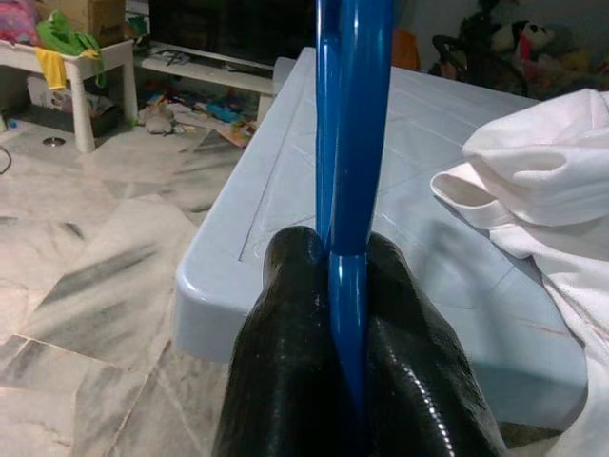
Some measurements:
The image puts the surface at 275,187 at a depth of 11.1 inches.
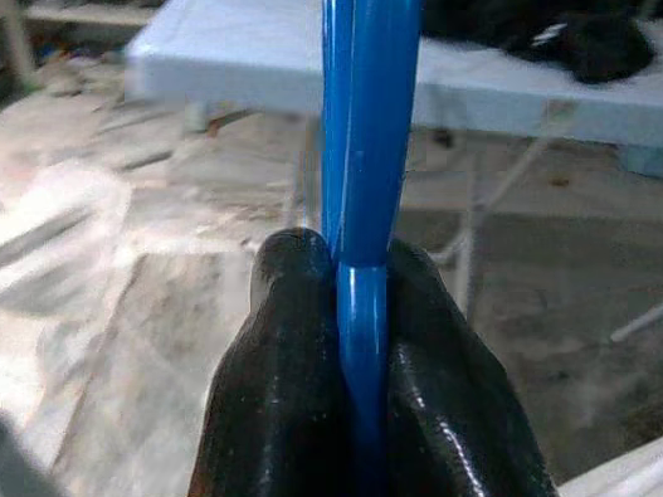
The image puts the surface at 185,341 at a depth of 44.9 inches.
